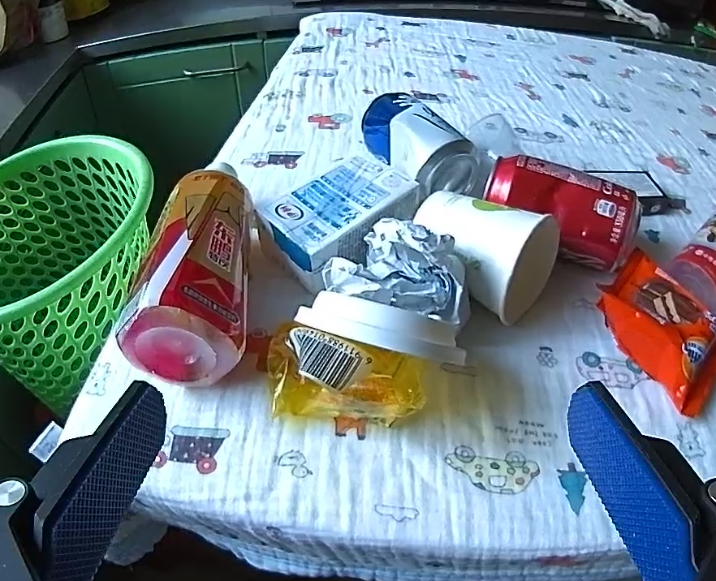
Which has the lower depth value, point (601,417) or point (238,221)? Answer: point (601,417)
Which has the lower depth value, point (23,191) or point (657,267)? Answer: point (657,267)
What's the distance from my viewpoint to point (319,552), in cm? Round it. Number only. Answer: 26
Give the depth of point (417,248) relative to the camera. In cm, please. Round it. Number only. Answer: 27
